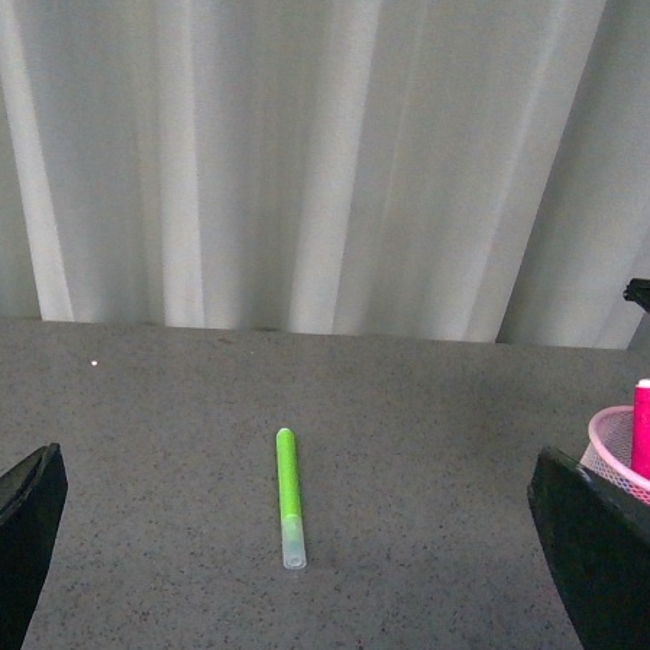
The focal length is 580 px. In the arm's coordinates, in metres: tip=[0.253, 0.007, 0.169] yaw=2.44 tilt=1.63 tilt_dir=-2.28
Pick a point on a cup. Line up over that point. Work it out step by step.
Cup: at (607, 439)
Spot straight below the gripper: below the picture
Offset right in the picture ≈ 0.248 m
Offset up in the picture ≈ 0.238 m
Picture right, in the arm's axes = (cos(yaw), sin(yaw)) = (cos(2.44), sin(2.44)) = (-0.764, 0.645)
Picture up, in the arm's axes = (-sin(yaw), cos(yaw)) = (-0.645, -0.764)
Move = offset right × picture right + offset up × picture up = 0.248 × (-0.764, 0.645) + 0.238 × (-0.645, -0.764) = (-0.343, -0.022) m
New position = tip + move = (0.253, 0.007) + (-0.343, -0.022) = (-0.090, -0.015) m
Length of the move = √((-0.343)² + (-0.022)²) = 0.344 m
Lined up before moving (within 0.02 m)? 0.344 ≥ 0.02, so no
